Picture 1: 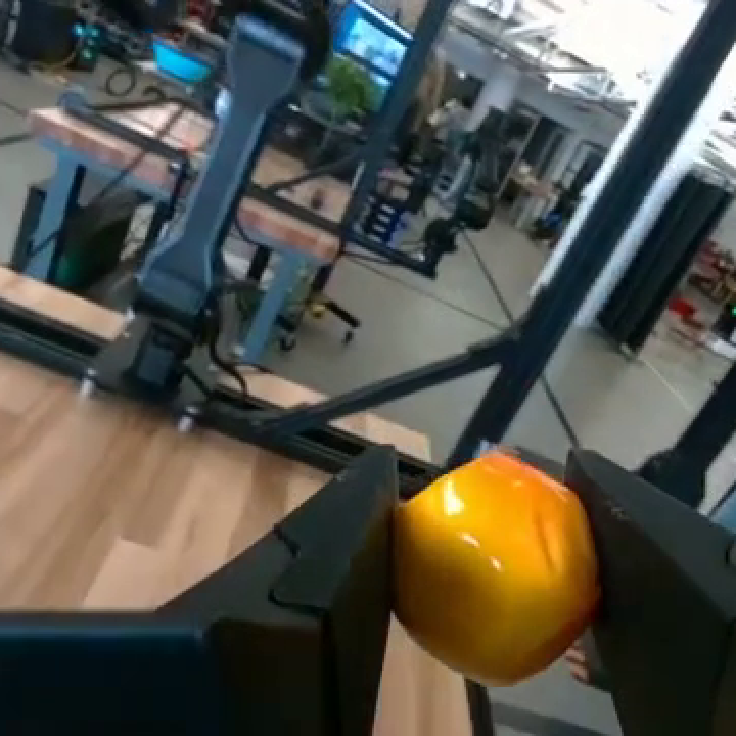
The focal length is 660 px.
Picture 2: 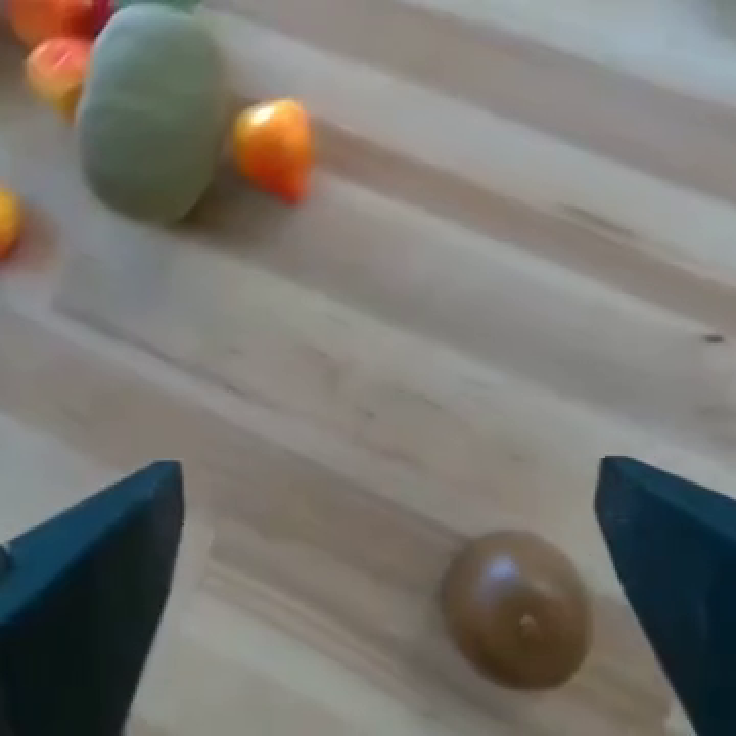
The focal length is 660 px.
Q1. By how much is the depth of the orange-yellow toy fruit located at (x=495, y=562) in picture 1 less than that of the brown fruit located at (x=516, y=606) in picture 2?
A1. 12 centimeters

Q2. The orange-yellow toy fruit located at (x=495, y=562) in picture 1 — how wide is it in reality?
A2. 3 centimeters

